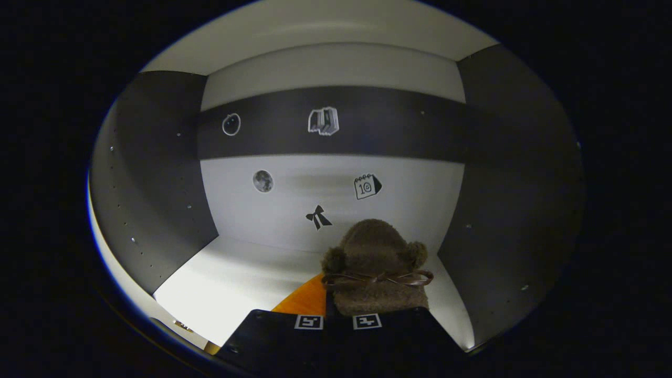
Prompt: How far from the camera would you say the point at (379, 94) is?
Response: Approximately 7.8 inches.

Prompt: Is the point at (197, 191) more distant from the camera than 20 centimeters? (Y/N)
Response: Y.

